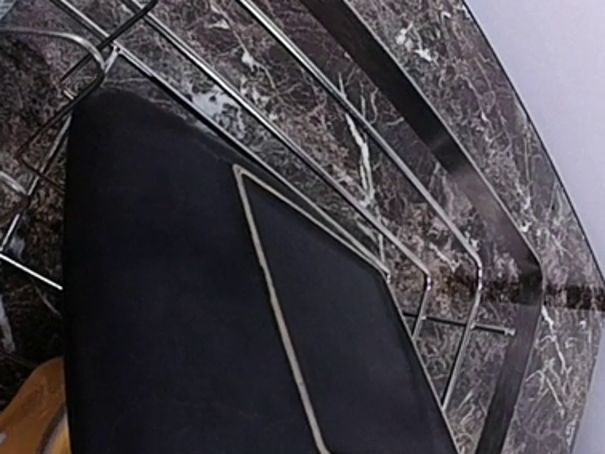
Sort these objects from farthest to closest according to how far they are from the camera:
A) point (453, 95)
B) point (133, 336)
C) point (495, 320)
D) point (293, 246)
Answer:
1. point (495, 320)
2. point (453, 95)
3. point (293, 246)
4. point (133, 336)

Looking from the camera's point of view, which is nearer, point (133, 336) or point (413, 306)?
point (133, 336)

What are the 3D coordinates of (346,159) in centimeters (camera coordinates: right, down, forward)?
(2.6, -4.0, 32.1)

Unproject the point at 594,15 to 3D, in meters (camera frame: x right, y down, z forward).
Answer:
(0.249, -0.189, 0.406)

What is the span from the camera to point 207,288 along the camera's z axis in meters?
0.143

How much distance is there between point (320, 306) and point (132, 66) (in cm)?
13.2

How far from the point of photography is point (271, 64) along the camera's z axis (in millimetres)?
281

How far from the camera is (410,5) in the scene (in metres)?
0.370

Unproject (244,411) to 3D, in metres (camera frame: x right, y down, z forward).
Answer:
(-0.014, 0.043, 0.124)

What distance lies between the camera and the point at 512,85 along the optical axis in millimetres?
528

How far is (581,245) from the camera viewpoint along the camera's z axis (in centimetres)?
64.2

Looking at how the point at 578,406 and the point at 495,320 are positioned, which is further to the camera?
the point at 578,406

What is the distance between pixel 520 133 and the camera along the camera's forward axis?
497 mm

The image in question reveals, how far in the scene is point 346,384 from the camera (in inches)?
6.67

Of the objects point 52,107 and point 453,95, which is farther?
point 453,95

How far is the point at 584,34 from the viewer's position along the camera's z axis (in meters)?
0.429

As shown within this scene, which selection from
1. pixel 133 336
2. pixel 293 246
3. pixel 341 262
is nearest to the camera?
pixel 133 336

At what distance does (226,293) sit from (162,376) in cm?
4.0

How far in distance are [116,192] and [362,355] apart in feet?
0.339

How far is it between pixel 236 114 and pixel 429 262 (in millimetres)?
189

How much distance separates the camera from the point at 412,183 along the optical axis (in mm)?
369

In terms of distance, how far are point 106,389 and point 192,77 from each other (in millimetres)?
180

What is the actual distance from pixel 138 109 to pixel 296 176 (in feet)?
0.442
